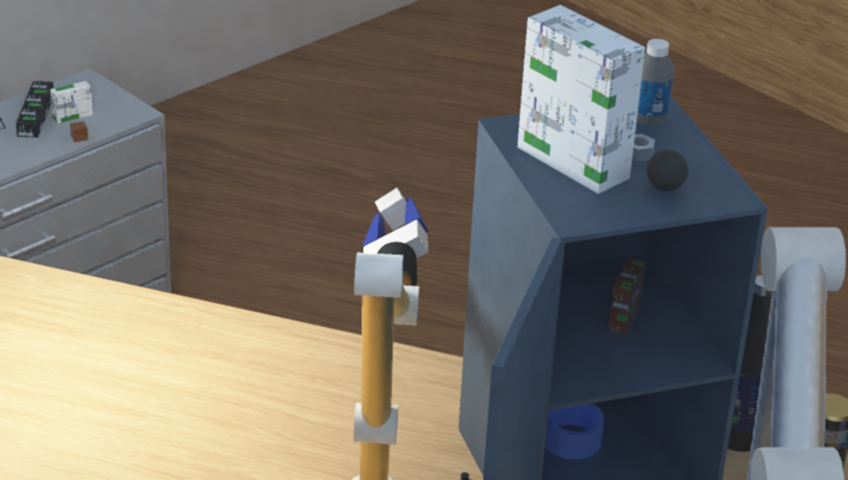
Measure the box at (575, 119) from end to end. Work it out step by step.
Real size: about 21.4 cm
Endpoints: (569, 176), (588, 19)
Size in the image = sqrt((588 - 569)^2 + (176 - 19)^2) = 158 px
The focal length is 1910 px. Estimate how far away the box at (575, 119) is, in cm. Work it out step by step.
Distance from the camera = focal length * real size / size in the image = 1910 * 21.4 / 158 = 258.7 cm
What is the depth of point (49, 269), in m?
3.352
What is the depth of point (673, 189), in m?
2.566
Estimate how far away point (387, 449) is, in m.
2.801
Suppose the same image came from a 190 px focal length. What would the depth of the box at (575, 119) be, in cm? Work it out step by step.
Distance from the camera = focal length * real size / size in the image = 190 * 21.4 / 158 = 25.7 cm
